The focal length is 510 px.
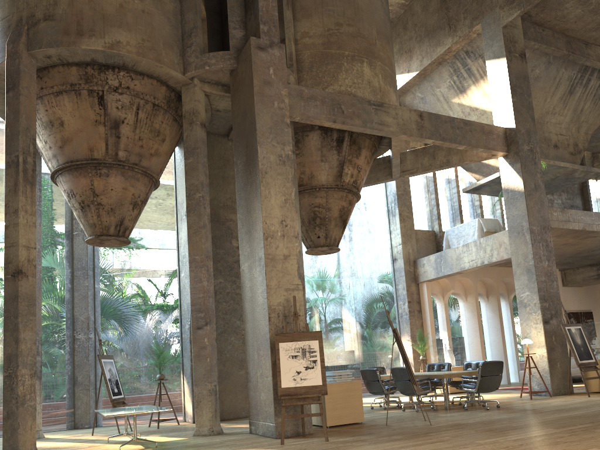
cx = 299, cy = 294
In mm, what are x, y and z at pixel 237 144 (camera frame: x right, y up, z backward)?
(-1100, 2647, -9074)

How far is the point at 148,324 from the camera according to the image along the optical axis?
43043 mm

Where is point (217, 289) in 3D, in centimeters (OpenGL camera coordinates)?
(-182, 12, -1128)

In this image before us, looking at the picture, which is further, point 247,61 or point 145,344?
point 145,344

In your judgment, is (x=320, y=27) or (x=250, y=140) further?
(x=320, y=27)

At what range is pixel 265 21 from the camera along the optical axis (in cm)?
867

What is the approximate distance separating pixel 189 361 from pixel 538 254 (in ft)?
26.8

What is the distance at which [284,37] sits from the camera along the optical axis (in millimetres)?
10630

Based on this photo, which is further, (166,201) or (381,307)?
(381,307)

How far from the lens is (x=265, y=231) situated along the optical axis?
8063 mm

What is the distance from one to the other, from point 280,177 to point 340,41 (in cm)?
420

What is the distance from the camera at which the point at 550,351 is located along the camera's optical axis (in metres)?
11.4

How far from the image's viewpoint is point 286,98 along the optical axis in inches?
341

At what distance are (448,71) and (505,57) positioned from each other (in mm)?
2688

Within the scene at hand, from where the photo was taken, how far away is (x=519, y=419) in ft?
25.9

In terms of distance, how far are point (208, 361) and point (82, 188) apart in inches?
153

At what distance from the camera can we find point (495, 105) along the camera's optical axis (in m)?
12.6

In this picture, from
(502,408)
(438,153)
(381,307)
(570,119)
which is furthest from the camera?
(381,307)

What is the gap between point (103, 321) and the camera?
4342 cm

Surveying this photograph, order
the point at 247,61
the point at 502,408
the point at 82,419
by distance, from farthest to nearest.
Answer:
1. the point at 82,419
2. the point at 502,408
3. the point at 247,61

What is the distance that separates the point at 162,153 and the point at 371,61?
4.82 metres

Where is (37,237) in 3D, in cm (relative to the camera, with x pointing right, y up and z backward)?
(-545, 119, -1068)

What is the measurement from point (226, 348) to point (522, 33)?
416 inches
